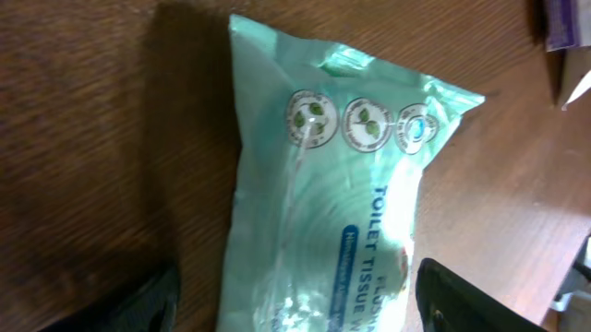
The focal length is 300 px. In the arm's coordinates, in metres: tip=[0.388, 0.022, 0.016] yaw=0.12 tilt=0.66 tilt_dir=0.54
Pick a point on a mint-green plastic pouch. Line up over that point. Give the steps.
Mint-green plastic pouch: at (349, 118)
Where the gripper would land: (292, 274)
Gap right in the picture ≈ 0.004 m
Gap up in the picture ≈ 0.050 m
Picture right, in the arm's axes = (cos(yaw), sin(yaw)) = (cos(0.12), sin(0.12)) = (0.993, 0.120)
Picture up, in the arm's axes = (-sin(yaw), cos(yaw)) = (-0.120, 0.993)
Move = gap right × picture right + gap up × picture up = 0.004 × (0.993, 0.120) + 0.050 × (-0.120, 0.993) = (-0.002, 0.050) m
Goal = tip + move = (0.388, 0.022) + (-0.002, 0.050) = (0.386, 0.072) m
Length of the move = √((-0.002)² + 0.050²) = 0.050 m
Lined up before moving (within 0.02 m)? 0.050 ≥ 0.02, so no
